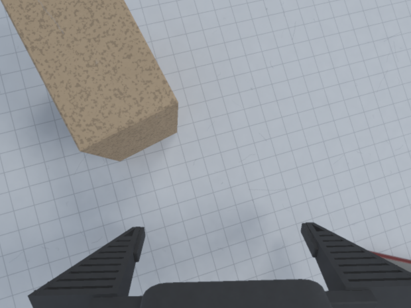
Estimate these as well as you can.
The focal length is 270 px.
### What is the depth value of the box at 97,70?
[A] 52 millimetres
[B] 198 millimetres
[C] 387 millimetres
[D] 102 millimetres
[D]

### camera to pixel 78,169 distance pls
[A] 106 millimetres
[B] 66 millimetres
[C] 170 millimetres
[C]

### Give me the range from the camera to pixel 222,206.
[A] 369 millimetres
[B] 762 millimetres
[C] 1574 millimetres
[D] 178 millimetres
[D]

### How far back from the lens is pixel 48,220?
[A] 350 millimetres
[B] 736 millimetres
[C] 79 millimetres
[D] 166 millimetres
[D]

